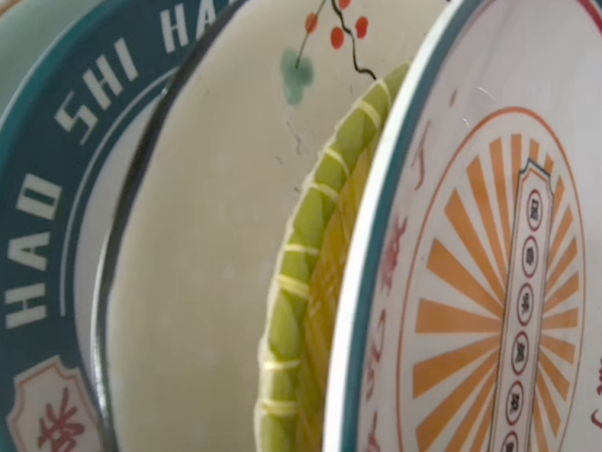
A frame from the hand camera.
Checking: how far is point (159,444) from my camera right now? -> approximately 11.1 cm
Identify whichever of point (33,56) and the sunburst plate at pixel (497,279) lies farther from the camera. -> point (33,56)
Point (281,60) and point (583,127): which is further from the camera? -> point (583,127)
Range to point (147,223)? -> approximately 11.0 cm
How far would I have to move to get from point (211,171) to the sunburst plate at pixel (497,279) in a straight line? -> approximately 7.7 cm
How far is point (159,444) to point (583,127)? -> approximately 14.8 cm
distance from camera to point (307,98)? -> approximately 14.6 cm
